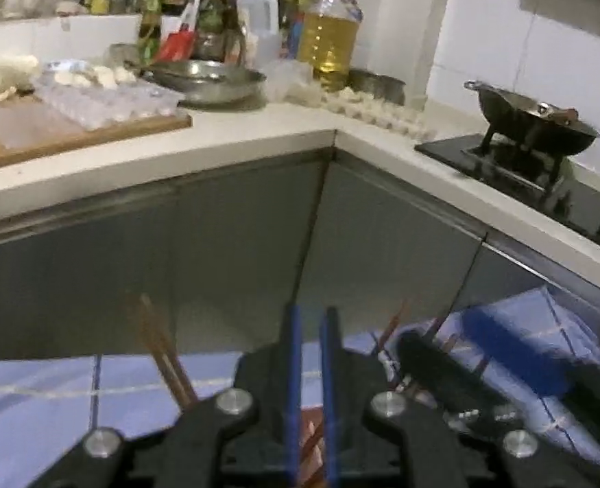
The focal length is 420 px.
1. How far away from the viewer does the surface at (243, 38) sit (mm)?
Maybe 951 millimeters.
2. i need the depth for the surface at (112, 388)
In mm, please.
363 millimeters from the camera.
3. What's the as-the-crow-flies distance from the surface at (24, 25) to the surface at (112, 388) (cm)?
That's roughly 83.9 centimeters.
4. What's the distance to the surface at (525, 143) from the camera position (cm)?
Close to 77.6 centimeters.
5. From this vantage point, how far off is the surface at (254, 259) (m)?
Approximately 0.873 meters.
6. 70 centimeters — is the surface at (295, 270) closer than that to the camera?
nope
